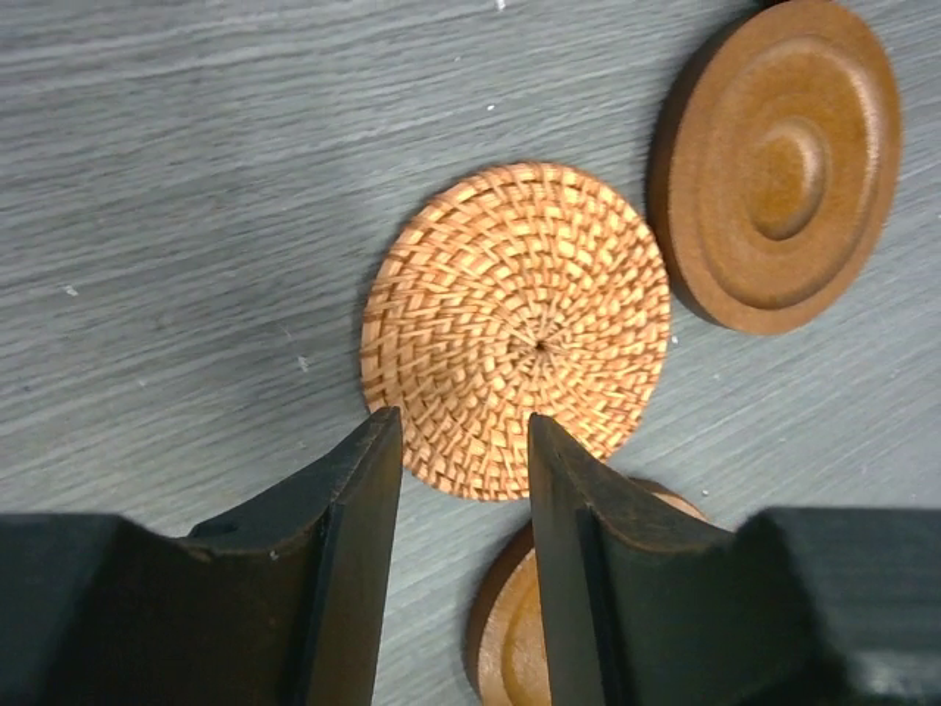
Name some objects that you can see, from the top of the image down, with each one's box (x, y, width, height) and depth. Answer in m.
- round brown wooden coaster: [647, 0, 254, 334]; 0.196 m
- round woven wicker coaster: [362, 163, 307, 337]; 0.172 m
- round brown wooden coaster: [465, 479, 241, 227]; 0.196 m

